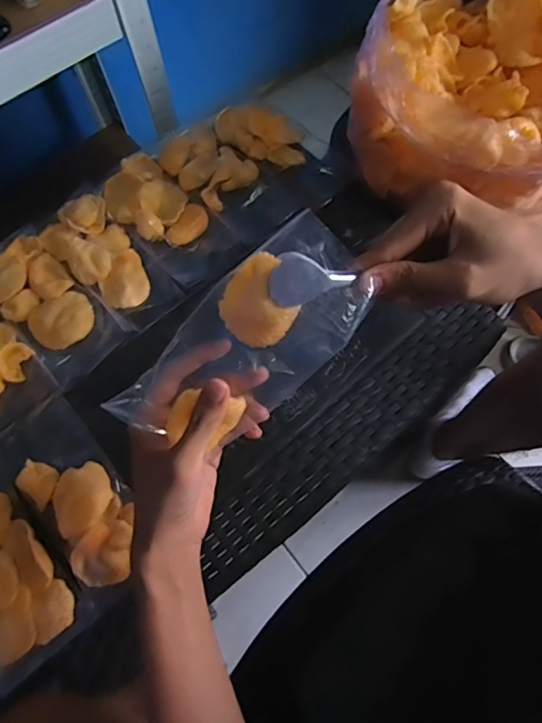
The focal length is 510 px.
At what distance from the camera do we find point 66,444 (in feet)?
1.638

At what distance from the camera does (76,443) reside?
0.499 meters

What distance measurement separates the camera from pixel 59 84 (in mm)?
898

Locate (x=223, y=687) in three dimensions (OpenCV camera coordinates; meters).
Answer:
(-0.032, 0.220, 0.342)

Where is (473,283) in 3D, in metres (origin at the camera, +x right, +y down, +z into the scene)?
(0.122, -0.047, 0.307)

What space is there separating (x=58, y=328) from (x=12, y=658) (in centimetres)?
30.5

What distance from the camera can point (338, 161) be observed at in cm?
59.2

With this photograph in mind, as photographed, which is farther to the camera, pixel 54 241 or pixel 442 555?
pixel 54 241

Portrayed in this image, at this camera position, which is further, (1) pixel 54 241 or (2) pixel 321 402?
(1) pixel 54 241

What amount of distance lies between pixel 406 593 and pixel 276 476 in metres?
0.179

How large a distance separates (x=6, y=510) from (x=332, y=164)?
19.82 inches

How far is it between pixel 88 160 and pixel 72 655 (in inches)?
34.91

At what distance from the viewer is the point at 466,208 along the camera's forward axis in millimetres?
310

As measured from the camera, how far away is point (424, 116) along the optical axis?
0.460 m

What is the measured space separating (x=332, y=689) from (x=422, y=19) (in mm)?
670

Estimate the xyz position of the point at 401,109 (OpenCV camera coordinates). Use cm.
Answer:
(12.0, -23.3, 46.8)

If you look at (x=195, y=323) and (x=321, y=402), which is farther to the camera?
(x=321, y=402)

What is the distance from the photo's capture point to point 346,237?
1.853ft

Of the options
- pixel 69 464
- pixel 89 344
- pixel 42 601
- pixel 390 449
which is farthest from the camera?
pixel 390 449

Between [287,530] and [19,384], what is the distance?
313mm

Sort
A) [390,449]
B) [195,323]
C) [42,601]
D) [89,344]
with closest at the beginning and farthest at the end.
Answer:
[195,323] → [42,601] → [89,344] → [390,449]

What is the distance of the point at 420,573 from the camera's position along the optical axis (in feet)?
1.682

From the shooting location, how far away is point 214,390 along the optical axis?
1.060 feet
